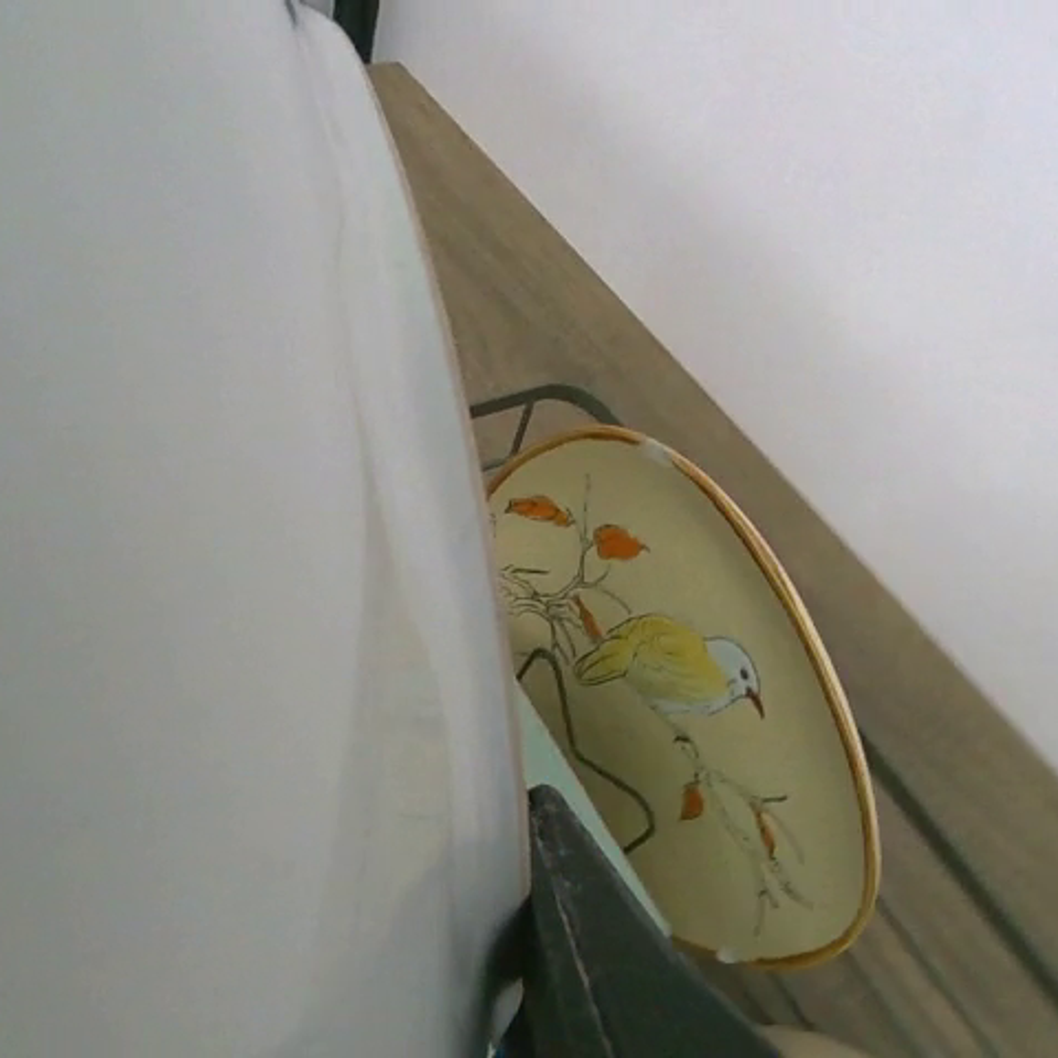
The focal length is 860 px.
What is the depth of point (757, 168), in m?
0.492
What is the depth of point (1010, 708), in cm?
46.8
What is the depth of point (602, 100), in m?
0.571
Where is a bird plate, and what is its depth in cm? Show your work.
Location: (697, 715)
Edges: (560, 438), (821, 960)
Span in the image = √((821 - 560)² + (960 - 438)²) = 584 px
True span ≈ 18.4 cm
Distance from the camera = focal length × true span / span in the image = 860 × 18.4 / 584 = 27.1 cm
